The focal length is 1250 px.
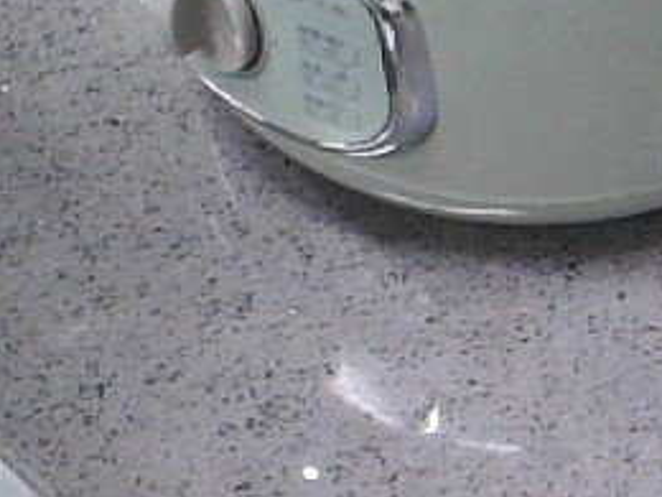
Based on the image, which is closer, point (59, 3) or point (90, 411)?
point (90, 411)

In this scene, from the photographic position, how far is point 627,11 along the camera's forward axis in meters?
0.289

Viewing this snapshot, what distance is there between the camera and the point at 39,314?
386 mm

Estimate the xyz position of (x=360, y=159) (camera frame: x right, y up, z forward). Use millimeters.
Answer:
(8, 25, 350)

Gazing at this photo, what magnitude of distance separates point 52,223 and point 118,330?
4.8 cm

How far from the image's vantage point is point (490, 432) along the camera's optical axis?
34.5 cm

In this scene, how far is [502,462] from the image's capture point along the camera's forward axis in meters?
0.339

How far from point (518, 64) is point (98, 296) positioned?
154mm

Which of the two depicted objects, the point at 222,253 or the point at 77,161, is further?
the point at 77,161

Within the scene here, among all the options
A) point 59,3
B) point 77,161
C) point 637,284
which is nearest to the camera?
point 637,284

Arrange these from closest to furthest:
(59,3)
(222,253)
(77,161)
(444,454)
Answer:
(444,454) → (222,253) → (77,161) → (59,3)

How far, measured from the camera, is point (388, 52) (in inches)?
11.86

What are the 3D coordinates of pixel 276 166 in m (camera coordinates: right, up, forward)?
(-0.017, 0.026, 0.411)

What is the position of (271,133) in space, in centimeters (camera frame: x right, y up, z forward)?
(-1.7, 3.3, 36.7)

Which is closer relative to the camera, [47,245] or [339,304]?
[339,304]

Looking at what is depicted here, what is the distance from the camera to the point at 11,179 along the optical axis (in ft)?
1.375

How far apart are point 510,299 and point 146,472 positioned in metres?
0.114

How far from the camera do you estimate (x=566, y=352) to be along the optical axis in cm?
35.7

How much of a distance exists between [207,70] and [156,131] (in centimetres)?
7.1

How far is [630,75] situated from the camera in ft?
1.002

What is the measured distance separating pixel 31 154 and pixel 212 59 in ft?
0.345

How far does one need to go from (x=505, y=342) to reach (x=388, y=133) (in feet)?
0.252

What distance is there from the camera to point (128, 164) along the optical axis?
41.8 centimetres
